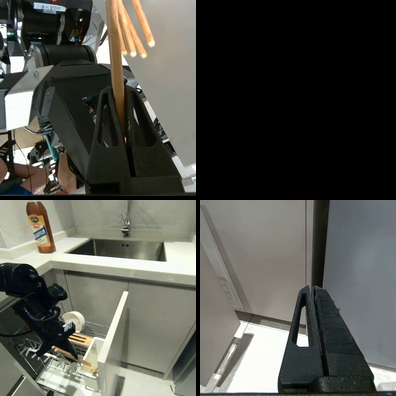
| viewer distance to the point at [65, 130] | 15 in |
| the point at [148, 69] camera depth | 7 in |
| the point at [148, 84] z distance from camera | 7 in |
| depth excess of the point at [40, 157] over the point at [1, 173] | 60 in |
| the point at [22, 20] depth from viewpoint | 23 in |
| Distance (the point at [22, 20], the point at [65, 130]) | 16 in |
